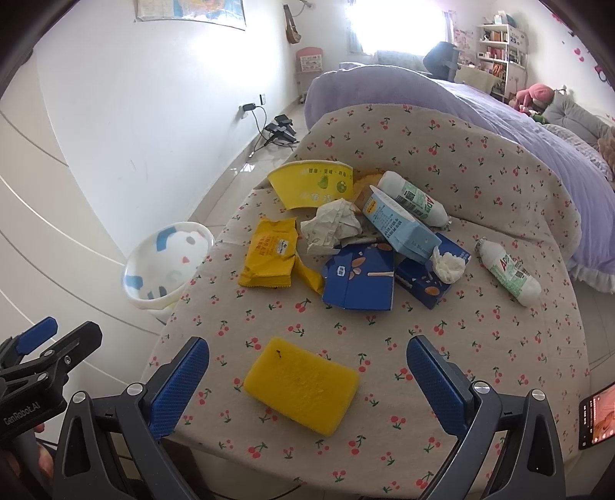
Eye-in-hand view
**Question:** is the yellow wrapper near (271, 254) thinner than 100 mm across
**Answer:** yes

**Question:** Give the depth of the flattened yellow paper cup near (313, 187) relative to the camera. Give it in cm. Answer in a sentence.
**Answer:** The camera is separated from the flattened yellow paper cup near (313, 187) by 31.2 cm.

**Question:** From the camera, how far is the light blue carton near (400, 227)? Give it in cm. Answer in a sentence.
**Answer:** In this image, the depth of the light blue carton near (400, 227) is roughly 22.1 cm.

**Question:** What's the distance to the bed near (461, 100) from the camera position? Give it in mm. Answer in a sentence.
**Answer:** The distance between the lens and the bed near (461, 100) is 253 mm.

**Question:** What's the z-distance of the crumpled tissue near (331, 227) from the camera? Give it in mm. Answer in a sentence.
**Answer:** Along the camera's viewing axis, the crumpled tissue near (331, 227) is 253 mm out.

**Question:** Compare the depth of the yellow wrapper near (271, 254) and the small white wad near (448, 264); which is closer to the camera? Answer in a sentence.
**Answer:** Of the yellow wrapper near (271, 254) and the small white wad near (448, 264), the camera is closer to the small white wad.

